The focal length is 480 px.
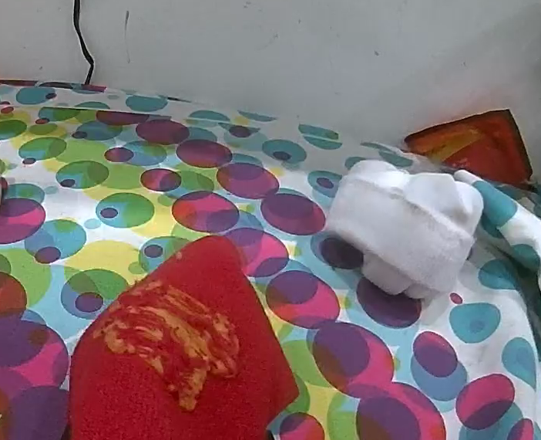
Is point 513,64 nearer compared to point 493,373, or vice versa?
point 493,373

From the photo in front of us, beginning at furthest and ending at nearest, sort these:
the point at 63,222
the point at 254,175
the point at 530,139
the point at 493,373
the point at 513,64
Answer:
the point at 530,139, the point at 513,64, the point at 254,175, the point at 63,222, the point at 493,373

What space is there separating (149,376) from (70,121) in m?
0.210

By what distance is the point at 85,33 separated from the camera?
0.267m

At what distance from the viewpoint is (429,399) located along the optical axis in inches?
6.07

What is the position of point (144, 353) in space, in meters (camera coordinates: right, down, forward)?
(-0.023, 0.024, 0.082)

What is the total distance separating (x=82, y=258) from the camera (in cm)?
17.0

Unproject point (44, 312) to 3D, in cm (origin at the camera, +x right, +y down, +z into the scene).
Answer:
(-7.7, 3.0, 14.6)

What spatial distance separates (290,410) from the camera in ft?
0.455

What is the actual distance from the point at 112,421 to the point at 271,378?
4.9 centimetres

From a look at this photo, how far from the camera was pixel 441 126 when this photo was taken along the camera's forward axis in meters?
0.294

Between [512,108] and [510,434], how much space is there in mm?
229

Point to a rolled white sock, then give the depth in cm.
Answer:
(407, 225), 16.6 cm

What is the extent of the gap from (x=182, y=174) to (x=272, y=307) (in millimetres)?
87

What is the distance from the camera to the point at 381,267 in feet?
0.580

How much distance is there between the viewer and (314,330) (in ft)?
0.548

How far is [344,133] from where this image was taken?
11.78 inches

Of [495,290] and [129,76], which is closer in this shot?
[495,290]
